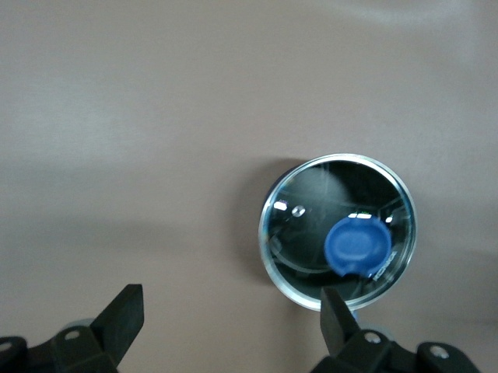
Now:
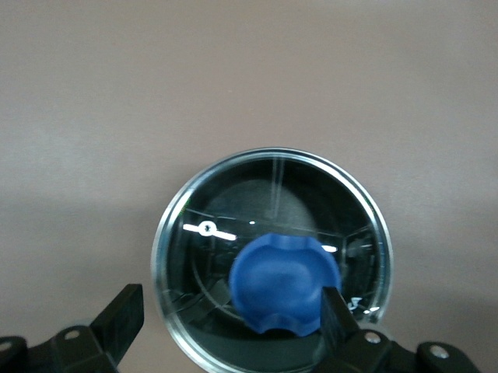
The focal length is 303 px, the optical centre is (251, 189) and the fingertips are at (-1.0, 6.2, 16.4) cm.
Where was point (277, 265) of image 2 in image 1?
[352, 235]
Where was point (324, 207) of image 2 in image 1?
[361, 187]
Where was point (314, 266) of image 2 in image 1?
[375, 234]
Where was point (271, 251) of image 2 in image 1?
[348, 226]
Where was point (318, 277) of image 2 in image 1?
[377, 240]
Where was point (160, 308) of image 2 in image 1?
[267, 259]
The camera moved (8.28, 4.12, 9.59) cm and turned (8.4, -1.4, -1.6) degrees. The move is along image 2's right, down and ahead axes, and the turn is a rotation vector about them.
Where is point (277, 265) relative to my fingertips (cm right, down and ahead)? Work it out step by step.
Match in image 1: (352, 235)
Lens distortion: small
With the camera's turn undone = (352, 235) rotated by (-8.4, 1.4, 1.6) degrees = (362, 286)
Parallax in x = 362 − 277 = 85 px
Pixels from centre = 362 − 251 = 111 px
Depth = (focal length × move right − pixels from centre × move ahead) / parallax = (303 × 8.28 − 111 × 9.59) / 85 = (2508.84 − 1064.49) / 85 = 1444.35 / 85 = 17.0 cm
Right of the camera = (x − centre x) × depth / focal length = (277 − 251) × 17.0 / 303 = 1.5 cm
Down from the camera = (y − centre y) × depth / focal length = (265 − 189) × 17.0 / 303 = 4.3 cm
Offset = (right, down, depth) − fingertips = (1.5, 4.3, 17.0) − (-1.0, 6.2, 16.4) = (2.5, -1.9, 0.6) cm
Would closing now pinch that exact spot? maybe
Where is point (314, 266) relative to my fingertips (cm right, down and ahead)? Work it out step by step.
Match in image 1: (375, 234)
Lens distortion: small
With the camera's turn undone = (375, 234) rotated by (-8.4, 1.4, 1.6) degrees = (386, 285)
Parallax in x = 386 − 314 = 72 px
Pixels from centre = 386 − 251 = 135 px
Depth = (focal length × move right − pixels from centre × move ahead) / parallax = (303 × 8.28 − 135 × 9.59) / 72 = (2508.84 − 1294.65) / 72 = 1214.19 / 72 = 16.9 cm
Right of the camera = (x − centre x) × depth / focal length = (314 − 251) × 16.9 / 303 = 3.5 cm
Down from the camera = (y − centre y) × depth / focal length = (266 − 189) × 16.9 / 303 = 4.3 cm
Offset = (right, down, depth) − fingertips = (3.5, 4.3, 16.9) − (-1.0, 6.2, 16.4) = (4.5, -1.9, 0.5) cm
Would closing now pinch that exact spot? maybe
